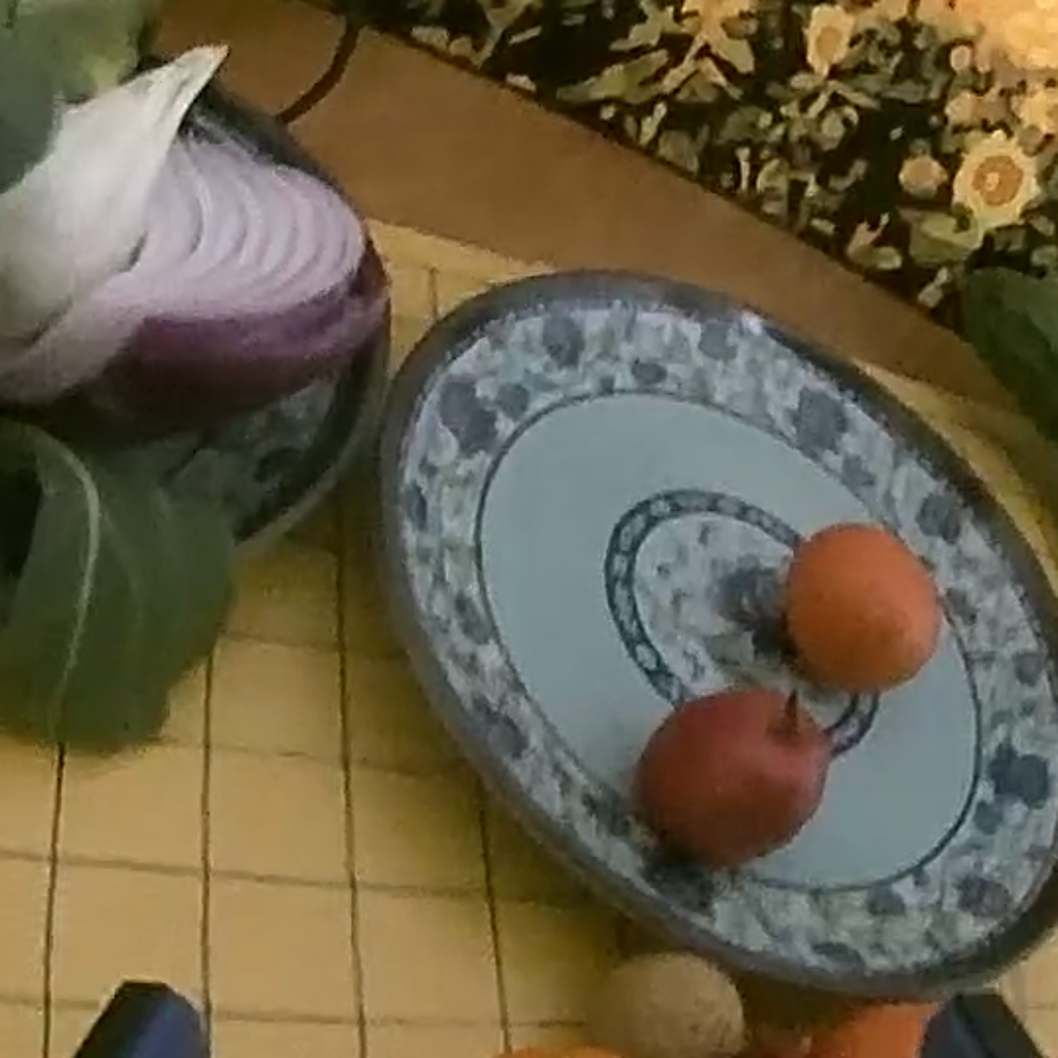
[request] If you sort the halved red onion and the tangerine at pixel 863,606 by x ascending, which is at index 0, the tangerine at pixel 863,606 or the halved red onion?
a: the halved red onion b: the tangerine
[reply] a
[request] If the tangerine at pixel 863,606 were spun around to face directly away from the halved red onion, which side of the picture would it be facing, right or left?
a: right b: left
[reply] a
